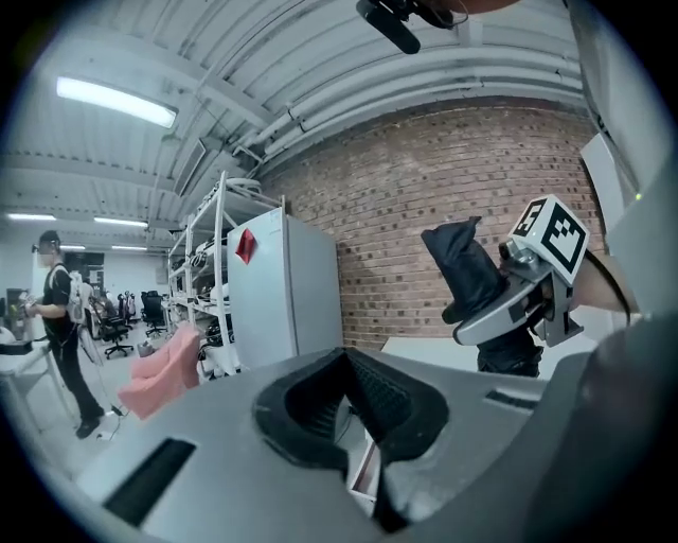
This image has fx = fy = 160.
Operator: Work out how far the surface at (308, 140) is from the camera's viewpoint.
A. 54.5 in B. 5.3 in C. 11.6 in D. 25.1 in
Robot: A
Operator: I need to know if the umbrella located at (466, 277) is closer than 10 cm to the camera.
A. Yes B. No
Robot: B
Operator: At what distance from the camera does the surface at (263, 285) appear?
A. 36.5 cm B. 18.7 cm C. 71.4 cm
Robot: C
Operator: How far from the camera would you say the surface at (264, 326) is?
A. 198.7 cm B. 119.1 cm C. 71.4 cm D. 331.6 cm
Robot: C
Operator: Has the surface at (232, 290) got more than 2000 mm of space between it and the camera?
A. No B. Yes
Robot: A
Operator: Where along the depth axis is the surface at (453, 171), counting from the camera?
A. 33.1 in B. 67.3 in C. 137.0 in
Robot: A
